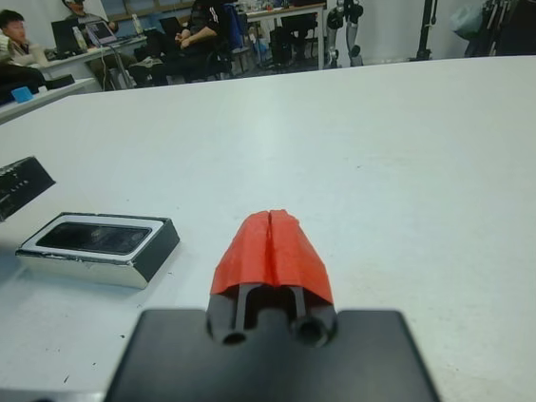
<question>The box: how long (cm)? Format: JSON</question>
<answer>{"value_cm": 11.1}</answer>
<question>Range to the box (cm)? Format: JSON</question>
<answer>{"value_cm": 18.7}</answer>
